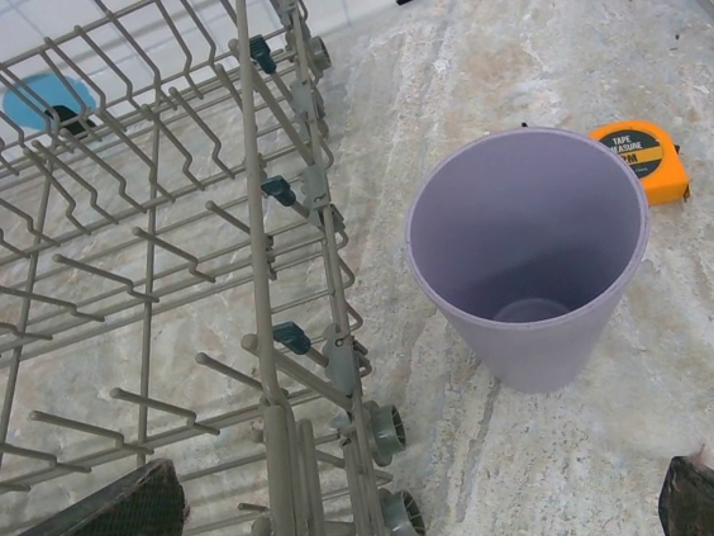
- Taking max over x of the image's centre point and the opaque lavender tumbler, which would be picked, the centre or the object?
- the object
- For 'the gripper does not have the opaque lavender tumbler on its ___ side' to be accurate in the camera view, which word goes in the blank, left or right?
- left
